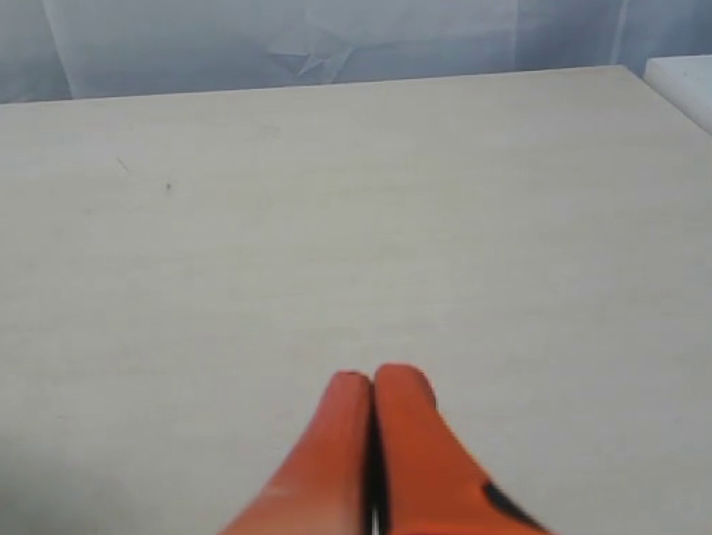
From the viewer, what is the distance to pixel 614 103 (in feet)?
2.09

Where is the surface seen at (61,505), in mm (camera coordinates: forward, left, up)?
(312, 129, -104)

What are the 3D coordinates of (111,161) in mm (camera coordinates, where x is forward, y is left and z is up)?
(555, 197, 85)

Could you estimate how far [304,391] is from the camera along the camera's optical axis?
0.36 metres

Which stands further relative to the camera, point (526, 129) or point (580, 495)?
point (526, 129)

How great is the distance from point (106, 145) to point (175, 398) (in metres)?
0.30

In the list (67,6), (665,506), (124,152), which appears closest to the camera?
(665,506)

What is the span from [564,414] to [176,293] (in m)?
0.23

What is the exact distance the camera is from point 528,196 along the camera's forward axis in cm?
50.9

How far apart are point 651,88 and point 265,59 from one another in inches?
15.36

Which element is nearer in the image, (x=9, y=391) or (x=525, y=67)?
(x=9, y=391)

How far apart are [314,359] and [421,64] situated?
43.4 cm

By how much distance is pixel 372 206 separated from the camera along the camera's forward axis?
50.1 centimetres

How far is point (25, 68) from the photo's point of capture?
66.4 centimetres

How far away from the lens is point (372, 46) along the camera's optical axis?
693 millimetres

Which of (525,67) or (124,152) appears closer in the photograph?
(124,152)

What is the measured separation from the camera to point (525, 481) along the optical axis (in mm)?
317

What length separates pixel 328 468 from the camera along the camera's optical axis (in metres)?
0.09

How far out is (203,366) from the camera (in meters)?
0.38

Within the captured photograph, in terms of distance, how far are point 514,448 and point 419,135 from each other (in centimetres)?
32.7

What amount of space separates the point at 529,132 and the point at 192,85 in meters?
0.34

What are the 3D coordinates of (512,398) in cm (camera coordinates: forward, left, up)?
(35.6, -8.1, -6.7)

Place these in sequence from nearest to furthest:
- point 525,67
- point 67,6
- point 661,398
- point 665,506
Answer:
point 665,506 < point 661,398 < point 67,6 < point 525,67
